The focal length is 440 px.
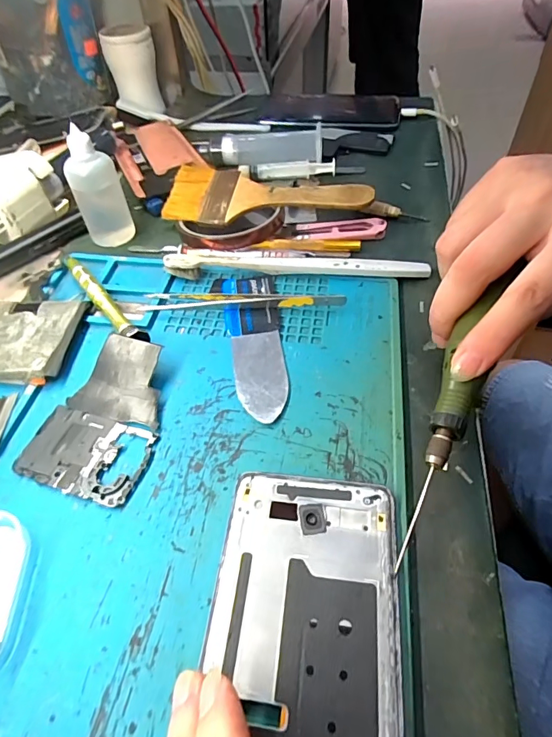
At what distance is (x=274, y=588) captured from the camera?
0.578 feet

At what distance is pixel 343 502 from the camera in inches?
7.83

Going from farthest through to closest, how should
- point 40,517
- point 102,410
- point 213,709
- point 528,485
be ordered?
point 528,485
point 102,410
point 40,517
point 213,709

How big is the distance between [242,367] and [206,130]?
0.34 metres

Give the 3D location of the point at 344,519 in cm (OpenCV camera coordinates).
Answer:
(3.1, 6.7, 19.4)

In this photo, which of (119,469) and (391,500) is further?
(119,469)

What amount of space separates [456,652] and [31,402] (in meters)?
0.24

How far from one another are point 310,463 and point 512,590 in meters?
0.32

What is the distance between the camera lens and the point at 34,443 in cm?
23.0

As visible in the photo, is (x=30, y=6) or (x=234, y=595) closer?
(x=234, y=595)

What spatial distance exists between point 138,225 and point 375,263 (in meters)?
0.20

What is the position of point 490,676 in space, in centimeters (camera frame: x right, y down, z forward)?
(7.9, 11.4, 16.1)

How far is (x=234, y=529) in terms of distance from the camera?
0.19 meters

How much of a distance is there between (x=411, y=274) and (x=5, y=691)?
11.87 inches

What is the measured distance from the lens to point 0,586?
186mm

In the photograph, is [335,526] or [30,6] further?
[30,6]

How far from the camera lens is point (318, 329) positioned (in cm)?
27.7

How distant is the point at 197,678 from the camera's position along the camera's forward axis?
0.496 feet

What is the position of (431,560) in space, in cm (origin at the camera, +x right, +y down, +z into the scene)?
(6.7, 8.2, 18.8)

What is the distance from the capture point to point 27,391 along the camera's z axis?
250mm

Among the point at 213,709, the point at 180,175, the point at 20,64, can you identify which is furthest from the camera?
the point at 20,64

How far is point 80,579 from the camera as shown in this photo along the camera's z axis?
0.19 meters

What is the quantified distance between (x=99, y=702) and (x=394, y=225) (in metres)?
0.34
